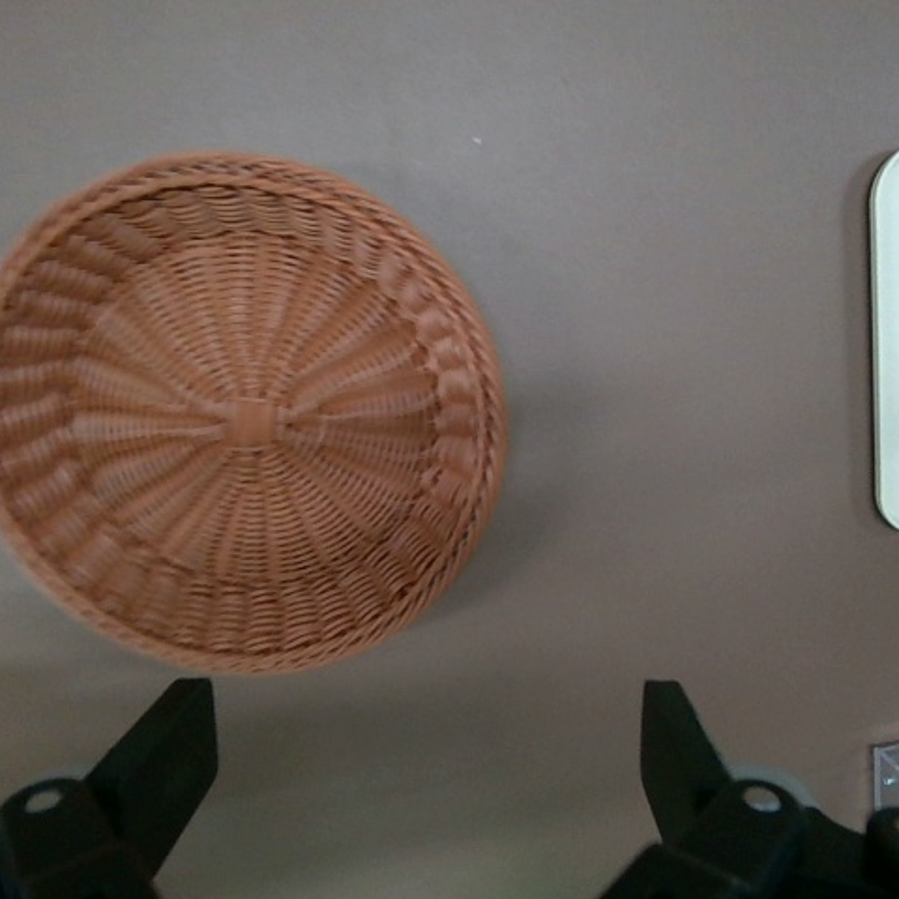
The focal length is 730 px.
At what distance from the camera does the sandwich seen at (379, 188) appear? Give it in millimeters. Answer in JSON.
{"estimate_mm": null}
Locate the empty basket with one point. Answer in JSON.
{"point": [236, 414]}
